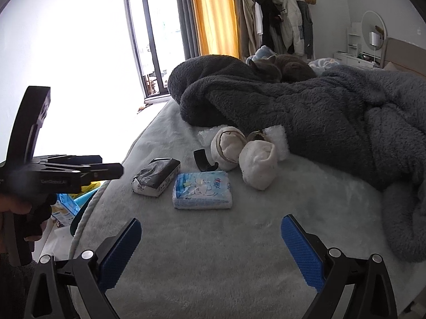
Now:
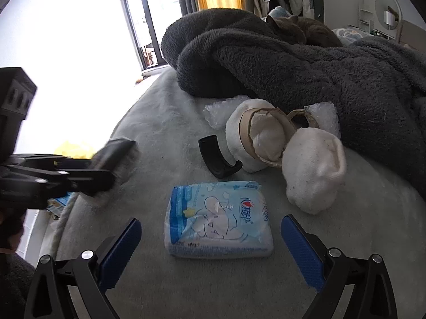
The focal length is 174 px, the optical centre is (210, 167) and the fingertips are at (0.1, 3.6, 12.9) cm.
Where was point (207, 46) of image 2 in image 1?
[201, 89]
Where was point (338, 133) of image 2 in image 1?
[286, 145]
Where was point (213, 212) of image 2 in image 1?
[199, 184]
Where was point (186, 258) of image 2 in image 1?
[183, 209]
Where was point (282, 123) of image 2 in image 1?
[241, 139]
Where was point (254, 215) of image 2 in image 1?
[221, 185]
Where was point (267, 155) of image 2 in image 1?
[232, 158]
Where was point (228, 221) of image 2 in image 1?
[207, 187]
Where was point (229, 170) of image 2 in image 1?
[210, 167]
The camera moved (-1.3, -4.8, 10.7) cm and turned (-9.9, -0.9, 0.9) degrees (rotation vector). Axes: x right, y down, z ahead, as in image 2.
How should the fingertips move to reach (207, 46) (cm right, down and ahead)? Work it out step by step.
Match in image 1: (201, 89)
Lens distortion: too large to triangulate
Depth by eye ≈ 20.9 cm
Right of the camera ≈ -0.4 cm
Down from the camera ≈ -17.7 cm
Offset = (right, down, depth) − fingertips = (-0.4, -17.7, 20.9) − (0.1, 3.6, 12.9) = (-0.5, -21.3, 8.0) cm
Is that point where the fingertips would close? no
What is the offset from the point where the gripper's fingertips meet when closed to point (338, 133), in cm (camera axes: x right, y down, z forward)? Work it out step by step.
Match in image 1: (286, 145)
Lens distortion: too large to triangulate
Depth by eye ≈ 15.2 cm
Right of the camera ≈ 14.2 cm
Down from the camera ≈ -3.8 cm
Offset = (right, down, depth) − fingertips = (14.2, -3.8, 15.2) − (0.1, 3.6, 12.9) = (14.1, -7.4, 2.3) cm
Is that point where the fingertips would close? no
